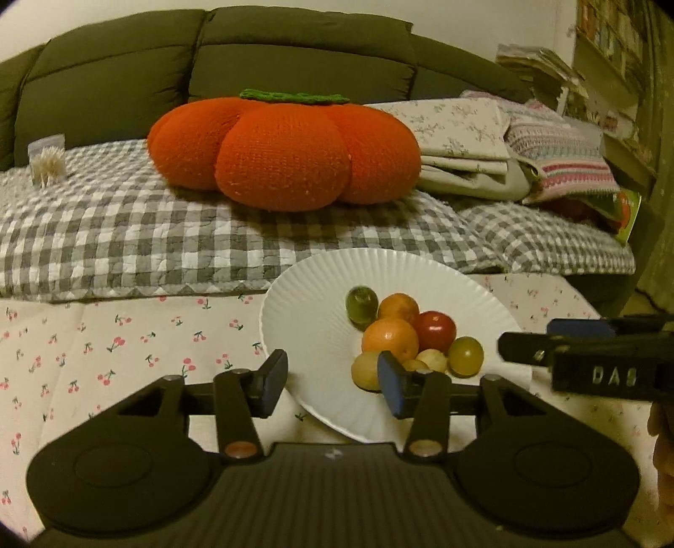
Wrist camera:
From the green fruit located at 361,299, how far is the white ribbed plate located at 303,315 in cm? Round it.
The vector from the green fruit located at 361,299 to the white ribbed plate located at 303,315 has a length of 5 cm.
The green fruit located at 361,299 less wide than 1.1 cm? (Y/N)
N.
